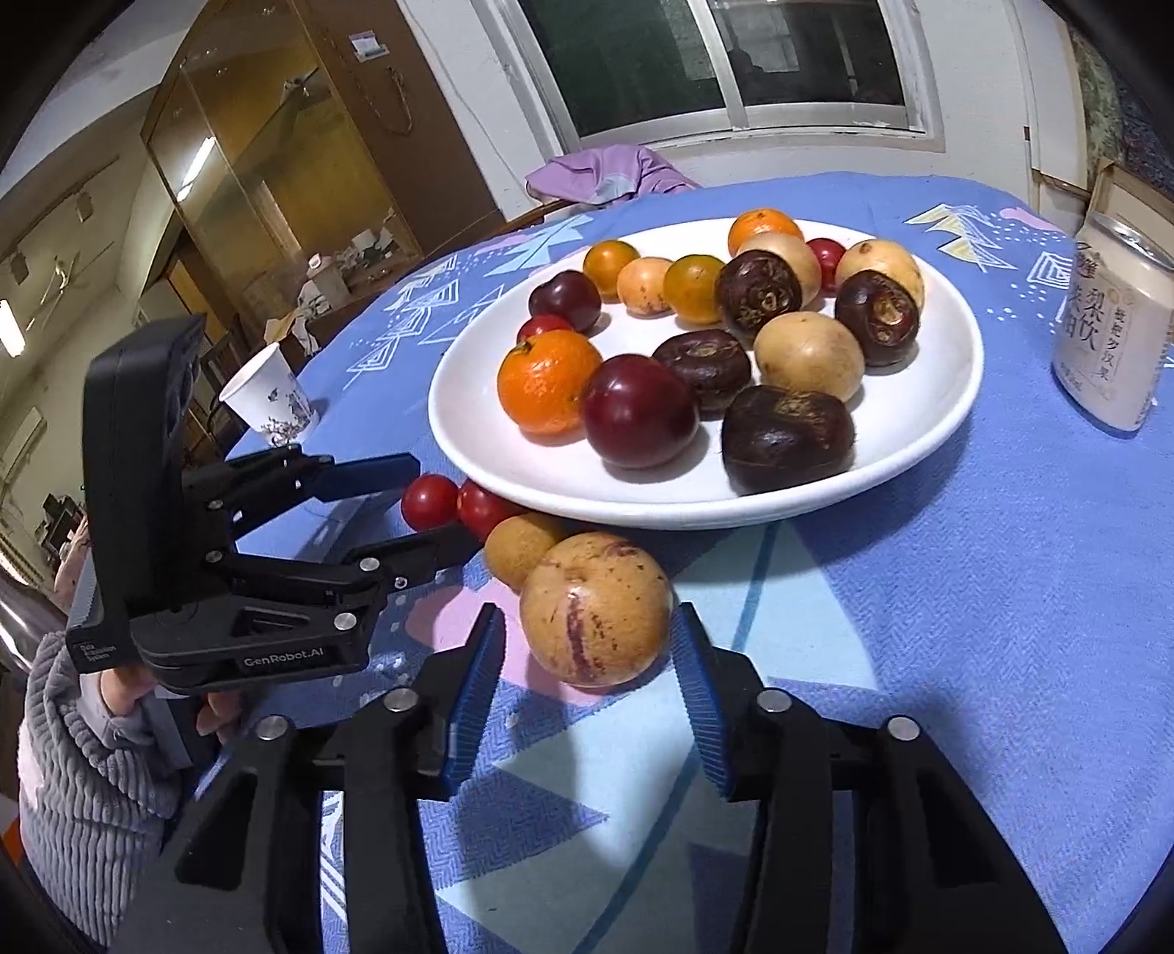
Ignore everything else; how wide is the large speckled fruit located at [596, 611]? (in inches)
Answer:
1.7
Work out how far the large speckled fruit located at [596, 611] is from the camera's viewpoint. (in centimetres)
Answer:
11.1
